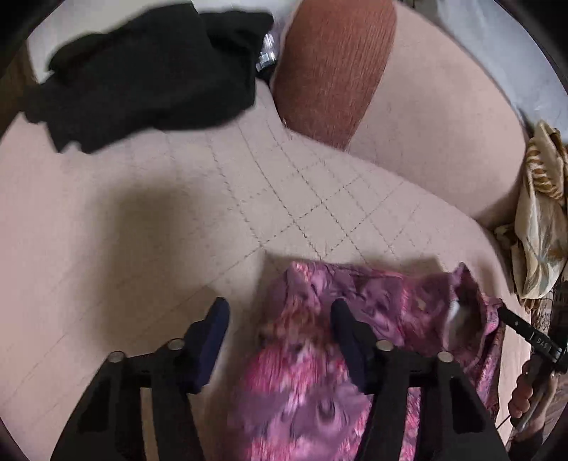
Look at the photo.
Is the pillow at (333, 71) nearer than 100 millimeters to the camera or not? no
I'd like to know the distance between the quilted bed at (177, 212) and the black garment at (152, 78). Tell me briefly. I'd say 124 millimeters.
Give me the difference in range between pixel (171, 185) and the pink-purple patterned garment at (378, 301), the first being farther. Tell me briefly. Pixel (171, 185) sits 22 millimeters further back.
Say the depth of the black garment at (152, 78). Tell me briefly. It's roughly 120 millimeters from the lens.
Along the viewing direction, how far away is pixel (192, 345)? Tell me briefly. 75 millimeters.
